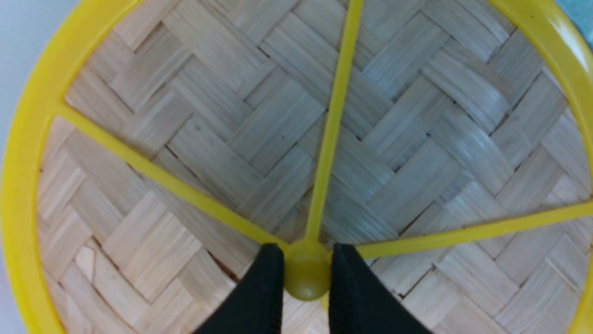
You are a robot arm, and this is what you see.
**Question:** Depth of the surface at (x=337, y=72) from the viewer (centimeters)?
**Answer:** 13.5

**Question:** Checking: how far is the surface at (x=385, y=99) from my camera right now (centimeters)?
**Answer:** 13.7

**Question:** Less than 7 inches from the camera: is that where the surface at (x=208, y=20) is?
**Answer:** Yes.

